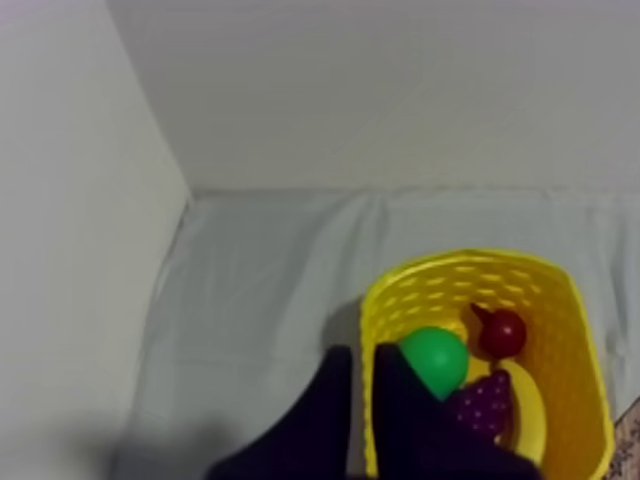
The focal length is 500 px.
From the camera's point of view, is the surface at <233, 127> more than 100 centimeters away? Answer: no
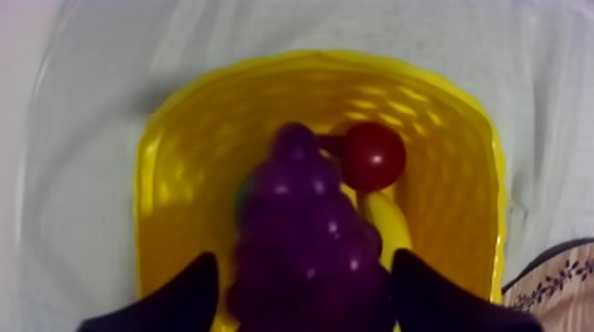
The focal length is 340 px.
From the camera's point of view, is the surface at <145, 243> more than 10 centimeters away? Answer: yes
